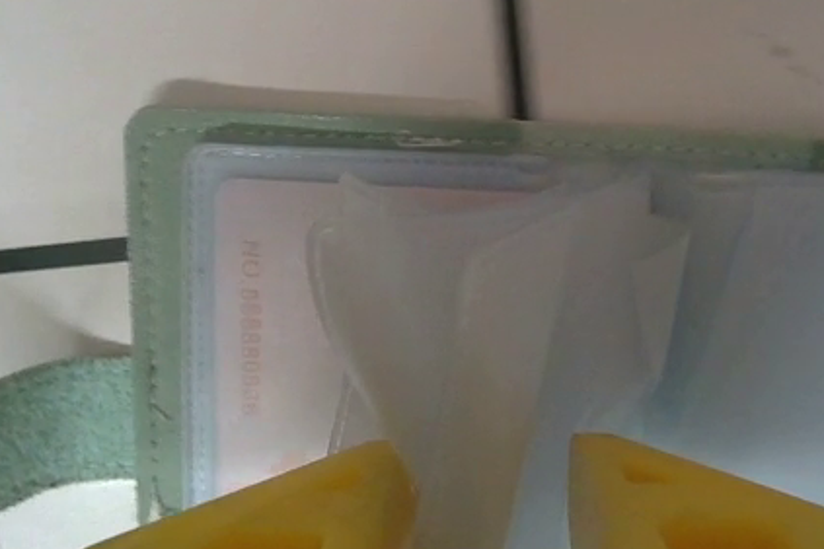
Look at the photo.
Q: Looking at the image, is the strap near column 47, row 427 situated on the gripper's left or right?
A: left
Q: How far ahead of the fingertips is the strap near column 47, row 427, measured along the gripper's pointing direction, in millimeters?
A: 23mm
